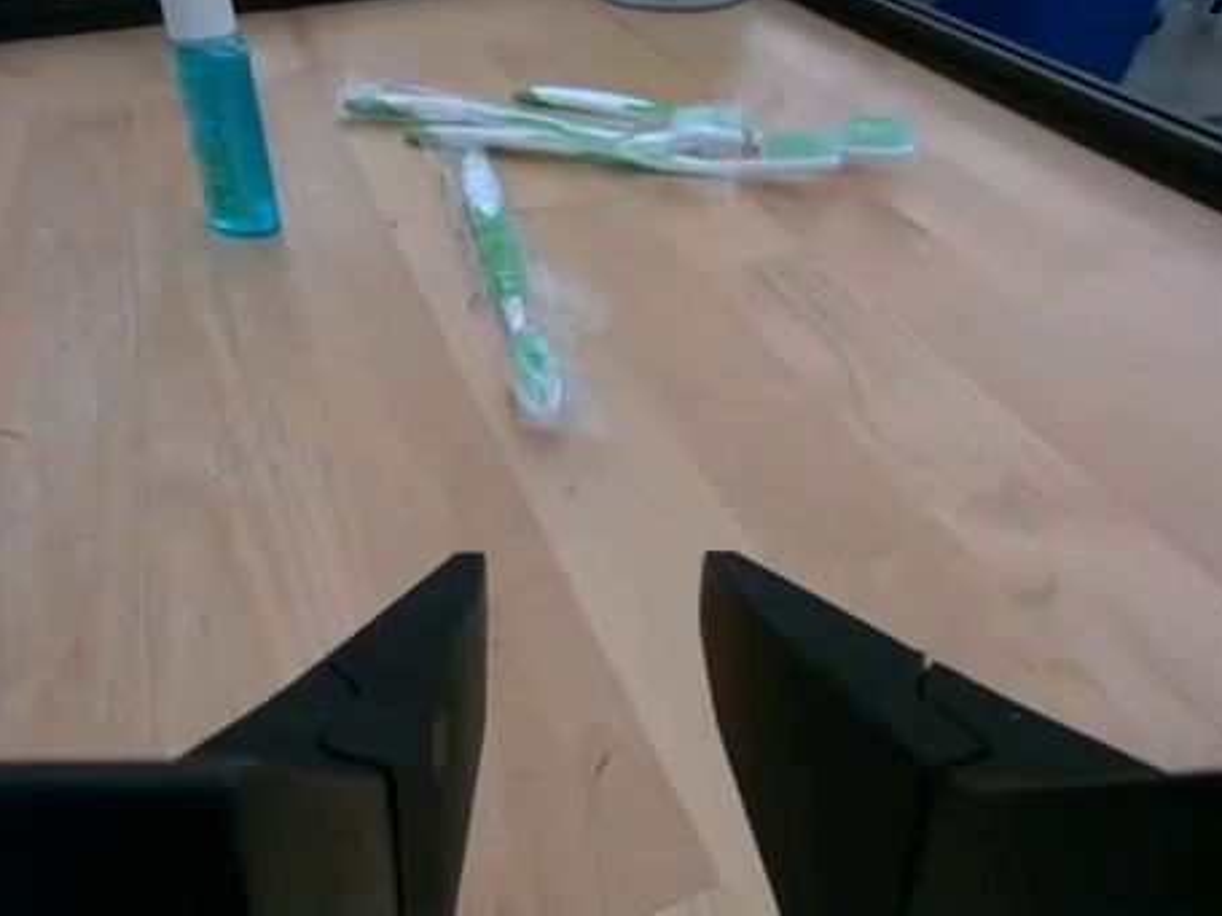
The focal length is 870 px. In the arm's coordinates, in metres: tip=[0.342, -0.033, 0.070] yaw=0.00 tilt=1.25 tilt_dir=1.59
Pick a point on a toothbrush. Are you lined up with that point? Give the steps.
Toothbrush: pixel (538, 388)
Where the gripper would land if it went straight down: (588, 863)
Gap right in the picture: about -0.005 m
Gap up in the picture: about 0.130 m
Picture right, in the arm's axes = (cos(yaw), sin(yaw)) = (cos(0.00), sin(0.00)) = (1.000, 0.000)
Picture up, in the arm's axes = (-sin(yaw), cos(yaw)) = (0.000, 1.000)
Move = gap right * picture right + gap up * picture up = -0.005 * (1.000, 0.000) + 0.130 * (0.000, 1.000) = (-0.005, 0.130) m
New position = tip + move = (0.342, -0.033) + (-0.005, 0.130) = (0.337, 0.097) m
Length of the move = sqrt((-0.005)^2 + 0.130^2) = 0.130 m
Lined up (within 0.02 m)? 0.130 >= 0.02, so no
